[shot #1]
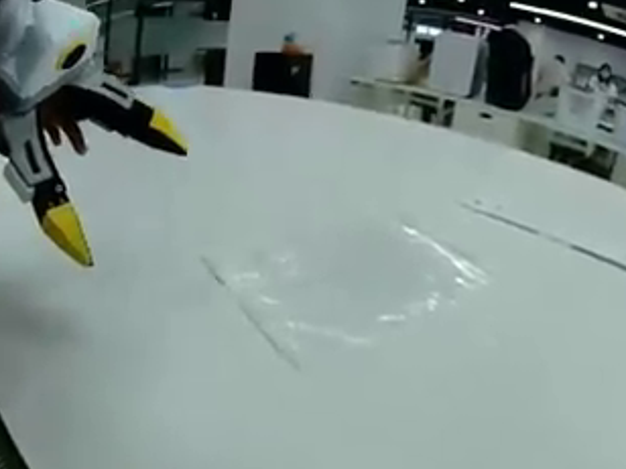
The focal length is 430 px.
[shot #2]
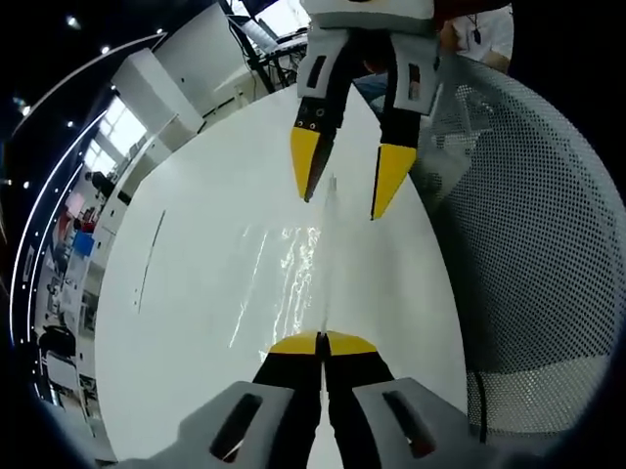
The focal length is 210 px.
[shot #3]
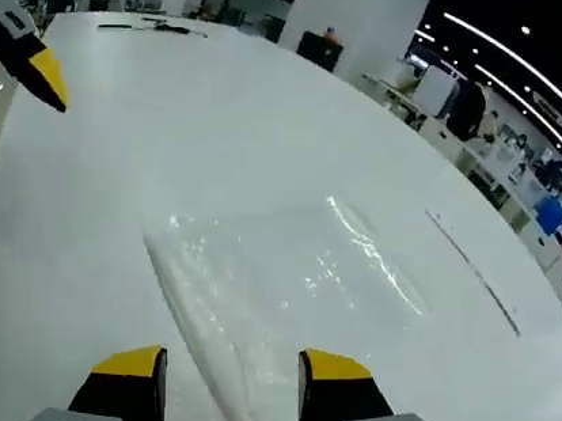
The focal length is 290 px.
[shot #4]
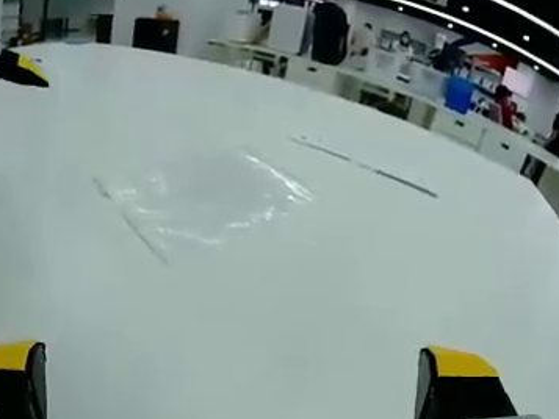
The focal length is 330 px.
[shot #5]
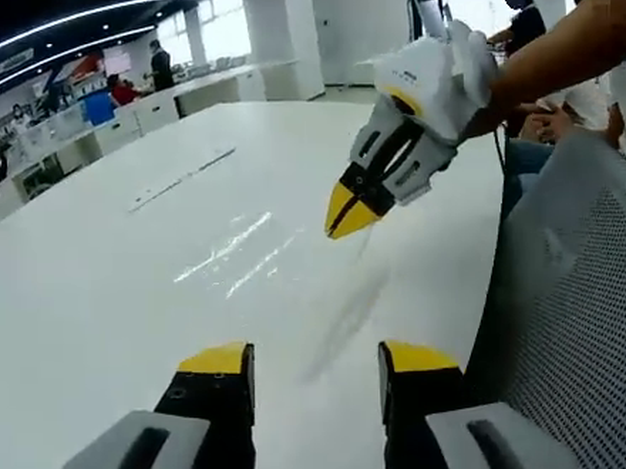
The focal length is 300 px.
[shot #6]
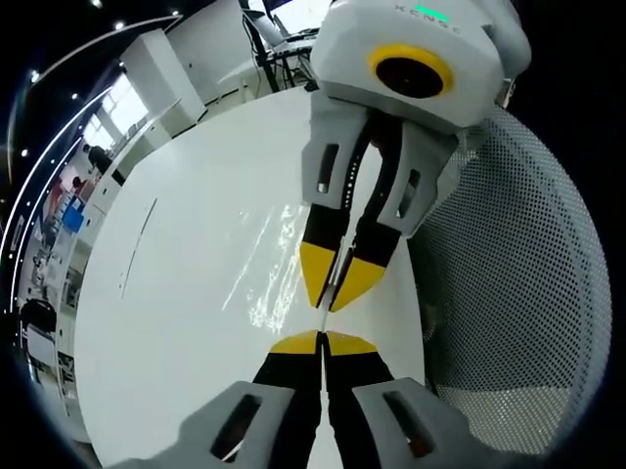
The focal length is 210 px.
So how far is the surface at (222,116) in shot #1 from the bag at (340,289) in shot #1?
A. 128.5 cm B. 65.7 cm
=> B.
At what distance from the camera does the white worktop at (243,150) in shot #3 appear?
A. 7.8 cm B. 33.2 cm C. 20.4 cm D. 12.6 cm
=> B.
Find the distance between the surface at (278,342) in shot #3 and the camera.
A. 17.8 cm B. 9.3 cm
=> A.
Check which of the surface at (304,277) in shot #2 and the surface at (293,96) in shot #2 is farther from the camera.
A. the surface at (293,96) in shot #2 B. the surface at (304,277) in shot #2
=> A.
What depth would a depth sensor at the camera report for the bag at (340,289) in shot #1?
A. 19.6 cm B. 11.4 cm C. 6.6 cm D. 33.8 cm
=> D.
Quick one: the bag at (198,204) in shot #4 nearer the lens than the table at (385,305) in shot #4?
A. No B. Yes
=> A.
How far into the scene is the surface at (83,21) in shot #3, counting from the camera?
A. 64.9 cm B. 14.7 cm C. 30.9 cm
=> A.
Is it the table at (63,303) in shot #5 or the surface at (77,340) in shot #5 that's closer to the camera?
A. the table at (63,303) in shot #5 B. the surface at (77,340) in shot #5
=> B.
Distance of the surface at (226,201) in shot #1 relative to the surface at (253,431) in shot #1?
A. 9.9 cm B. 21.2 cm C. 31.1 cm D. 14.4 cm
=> C.
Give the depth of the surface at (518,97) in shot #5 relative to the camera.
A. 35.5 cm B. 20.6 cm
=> B.
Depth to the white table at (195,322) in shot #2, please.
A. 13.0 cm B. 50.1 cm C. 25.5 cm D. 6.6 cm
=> C.
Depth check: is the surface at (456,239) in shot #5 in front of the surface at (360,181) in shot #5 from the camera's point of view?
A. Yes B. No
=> B.
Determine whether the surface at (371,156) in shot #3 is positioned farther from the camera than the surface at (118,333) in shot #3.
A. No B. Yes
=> B.
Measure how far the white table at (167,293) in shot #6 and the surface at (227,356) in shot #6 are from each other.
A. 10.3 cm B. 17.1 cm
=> B.
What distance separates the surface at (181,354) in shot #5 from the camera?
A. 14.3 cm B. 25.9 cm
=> B.
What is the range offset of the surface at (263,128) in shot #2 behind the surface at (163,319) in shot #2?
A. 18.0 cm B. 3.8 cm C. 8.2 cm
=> A.
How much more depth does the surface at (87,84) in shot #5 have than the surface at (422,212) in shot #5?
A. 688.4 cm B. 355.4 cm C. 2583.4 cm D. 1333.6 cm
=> B.
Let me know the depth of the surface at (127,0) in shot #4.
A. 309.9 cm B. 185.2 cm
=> B.
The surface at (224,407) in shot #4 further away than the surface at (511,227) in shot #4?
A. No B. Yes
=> A.
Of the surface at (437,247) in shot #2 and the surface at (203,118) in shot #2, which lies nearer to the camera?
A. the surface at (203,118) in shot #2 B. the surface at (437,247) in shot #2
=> B.
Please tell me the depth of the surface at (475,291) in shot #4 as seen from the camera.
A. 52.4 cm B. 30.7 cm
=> B.
